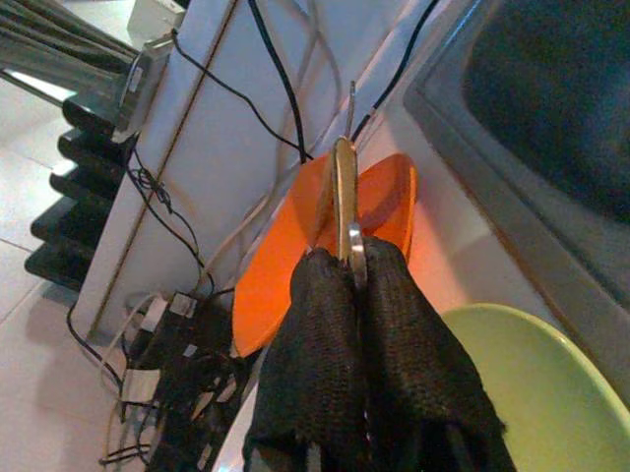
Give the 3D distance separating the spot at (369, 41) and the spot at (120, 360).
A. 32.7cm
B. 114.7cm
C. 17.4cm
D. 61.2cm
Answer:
D
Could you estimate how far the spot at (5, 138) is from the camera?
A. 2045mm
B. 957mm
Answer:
B
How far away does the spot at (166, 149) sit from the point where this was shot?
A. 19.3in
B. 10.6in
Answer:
A
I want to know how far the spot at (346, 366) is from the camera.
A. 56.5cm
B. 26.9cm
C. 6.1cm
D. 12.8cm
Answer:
C
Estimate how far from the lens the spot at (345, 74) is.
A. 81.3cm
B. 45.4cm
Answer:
B
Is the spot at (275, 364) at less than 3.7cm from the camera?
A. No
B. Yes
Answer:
A
